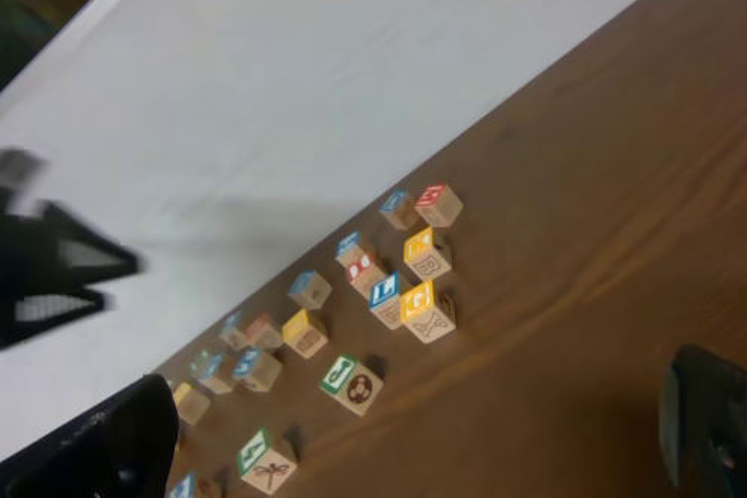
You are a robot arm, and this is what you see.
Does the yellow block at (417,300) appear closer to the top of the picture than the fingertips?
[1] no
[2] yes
[2] yes
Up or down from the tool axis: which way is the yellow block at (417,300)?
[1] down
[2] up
[1] down
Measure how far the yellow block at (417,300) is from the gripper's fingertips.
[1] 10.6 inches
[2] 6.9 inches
[1] 10.6 inches
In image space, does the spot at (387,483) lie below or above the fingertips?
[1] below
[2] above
[1] below
